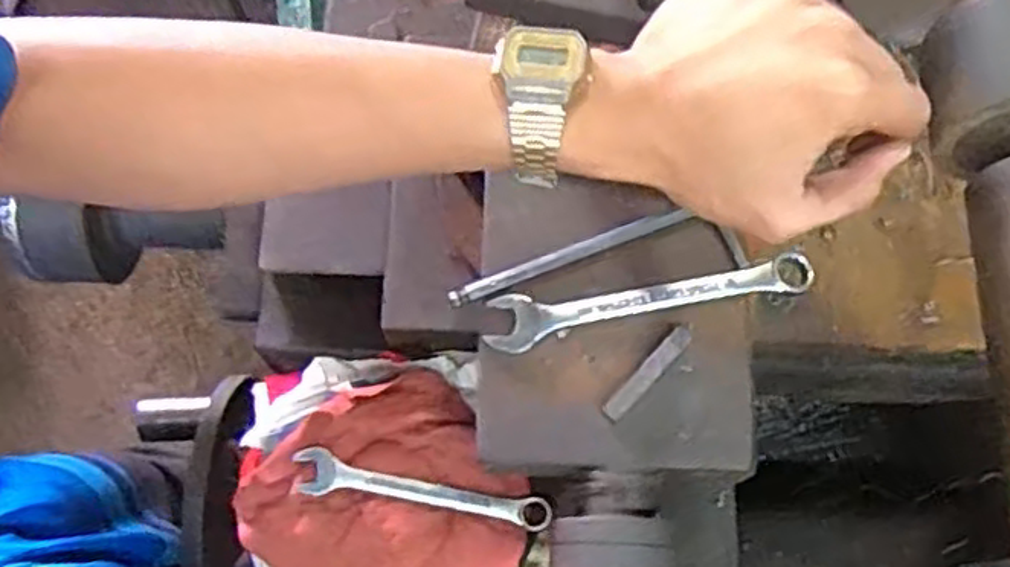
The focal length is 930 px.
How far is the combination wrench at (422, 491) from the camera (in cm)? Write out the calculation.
Opposite edges: (292, 460), (548, 502)
Actual size across the line of sight ≈ 16.1 cm
Size in the image = √((548 - 292)² + (502 - 460)²) = 259 px
Distance from the camera = focal length · actual size / size in the image = 930 · 16.1 / 259 = 57.8 cm
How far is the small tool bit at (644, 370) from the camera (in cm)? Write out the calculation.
Opposite edges: (689, 329), (607, 417)
Actual size across the line of sight ≈ 6.0 cm
Size in the image = √((689 - 607)² + (417 - 329)²) = 120 px
Distance from the camera = focal length · actual size / size in the image = 930 · 6.0 / 120 = 46.5 cm
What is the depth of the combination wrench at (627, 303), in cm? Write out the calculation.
Opposite edges: (483, 336), (808, 288)
Actual size across the line of sight ≈ 16.9 cm
Size in the image = √((808 - 483)² + (336 - 288)²) = 329 px
Distance from the camera = focal length · actual size / size in the image = 930 · 16.9 / 329 = 47.8 cm
